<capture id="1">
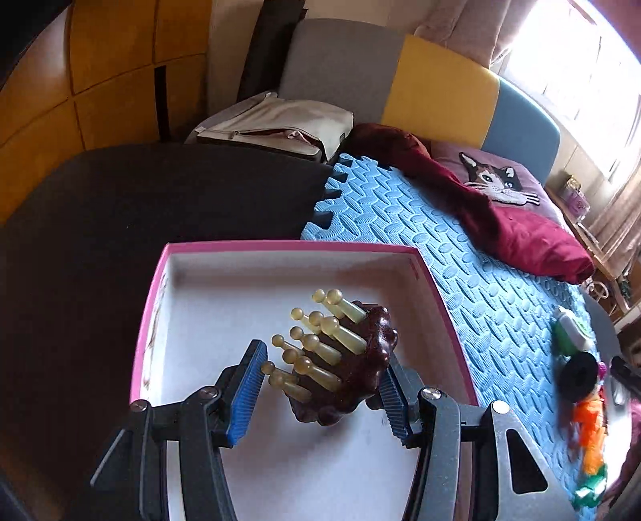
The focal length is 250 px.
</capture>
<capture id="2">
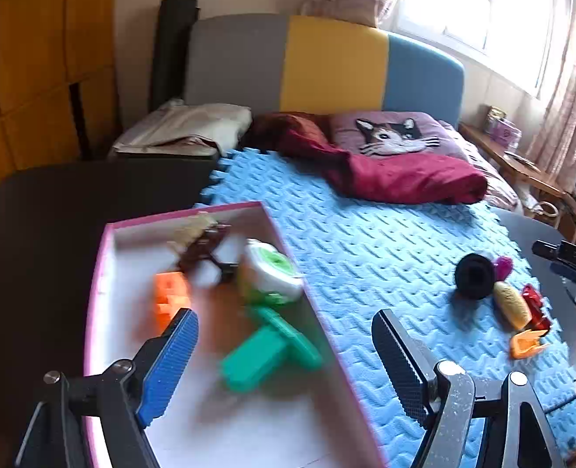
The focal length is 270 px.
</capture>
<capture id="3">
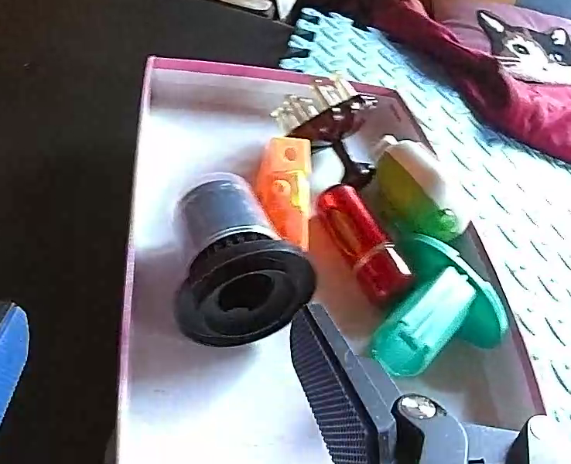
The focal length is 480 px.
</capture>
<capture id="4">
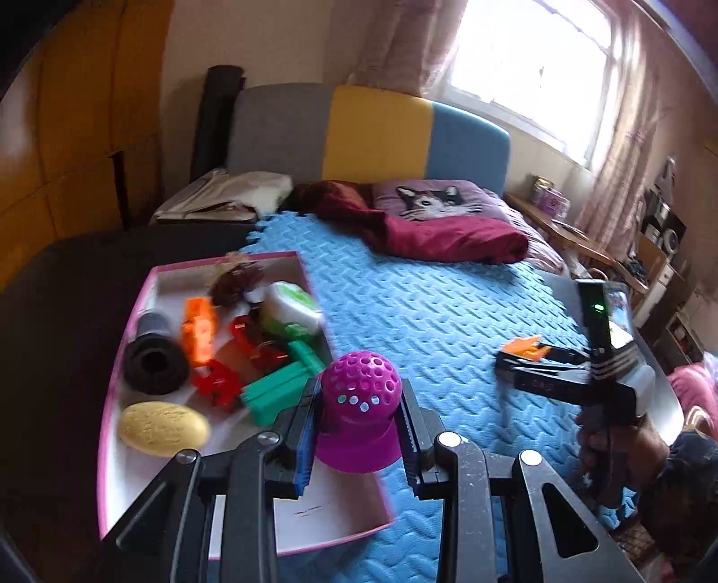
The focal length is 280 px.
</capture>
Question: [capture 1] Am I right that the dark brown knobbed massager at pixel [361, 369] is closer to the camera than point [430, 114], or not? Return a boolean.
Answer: True

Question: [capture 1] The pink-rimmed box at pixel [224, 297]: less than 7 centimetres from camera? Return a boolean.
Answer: False

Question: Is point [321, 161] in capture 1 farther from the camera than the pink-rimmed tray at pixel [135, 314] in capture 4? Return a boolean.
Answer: True

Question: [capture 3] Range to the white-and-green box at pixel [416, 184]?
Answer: 24.4 centimetres

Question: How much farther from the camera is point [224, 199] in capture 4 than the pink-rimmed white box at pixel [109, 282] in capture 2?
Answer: 32.4 centimetres

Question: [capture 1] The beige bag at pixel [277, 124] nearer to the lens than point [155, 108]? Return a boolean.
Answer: True

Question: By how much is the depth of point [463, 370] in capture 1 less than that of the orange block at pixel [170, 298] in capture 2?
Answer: 6.8 centimetres

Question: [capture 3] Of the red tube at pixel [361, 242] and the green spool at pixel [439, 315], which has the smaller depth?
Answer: The green spool

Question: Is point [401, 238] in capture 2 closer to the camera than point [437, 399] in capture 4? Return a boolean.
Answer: False

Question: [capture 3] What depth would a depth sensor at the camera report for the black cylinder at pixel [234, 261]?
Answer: 17.3 centimetres

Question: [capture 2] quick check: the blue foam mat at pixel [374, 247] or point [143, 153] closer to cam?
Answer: The blue foam mat at pixel [374, 247]

